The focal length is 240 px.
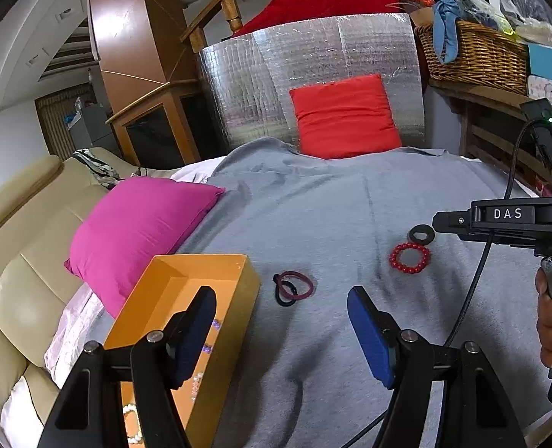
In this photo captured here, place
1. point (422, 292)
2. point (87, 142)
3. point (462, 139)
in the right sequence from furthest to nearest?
1. point (87, 142)
2. point (462, 139)
3. point (422, 292)

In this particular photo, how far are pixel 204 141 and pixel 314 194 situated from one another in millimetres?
724

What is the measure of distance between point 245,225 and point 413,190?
0.392 m

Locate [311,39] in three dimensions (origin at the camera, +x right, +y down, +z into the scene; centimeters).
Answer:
(14.8, -79.2, 76.7)

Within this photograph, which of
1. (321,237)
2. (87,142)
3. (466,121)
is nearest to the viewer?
(321,237)

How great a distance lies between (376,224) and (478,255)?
0.655 feet

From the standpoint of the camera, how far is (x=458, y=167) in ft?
1.631

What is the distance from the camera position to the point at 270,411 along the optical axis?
0.195m

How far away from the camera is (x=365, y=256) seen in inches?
13.59

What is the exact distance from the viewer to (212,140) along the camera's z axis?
3.562 feet

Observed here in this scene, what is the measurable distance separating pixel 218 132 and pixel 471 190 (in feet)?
3.569

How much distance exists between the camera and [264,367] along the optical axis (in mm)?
242

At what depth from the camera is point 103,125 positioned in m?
3.140

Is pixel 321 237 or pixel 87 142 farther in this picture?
pixel 87 142

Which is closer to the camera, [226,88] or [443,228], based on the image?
[443,228]

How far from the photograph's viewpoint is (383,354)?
6.6 cm

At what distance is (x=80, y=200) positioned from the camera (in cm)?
63.0

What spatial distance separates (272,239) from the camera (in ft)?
1.480

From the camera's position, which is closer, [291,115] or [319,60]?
[319,60]

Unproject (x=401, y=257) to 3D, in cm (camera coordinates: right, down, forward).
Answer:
(19.1, 5.0, 31.9)

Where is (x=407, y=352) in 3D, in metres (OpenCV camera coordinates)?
(0.045, 0.044, 0.062)

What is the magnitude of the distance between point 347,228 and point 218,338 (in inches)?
11.44

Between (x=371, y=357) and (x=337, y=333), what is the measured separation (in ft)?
0.660
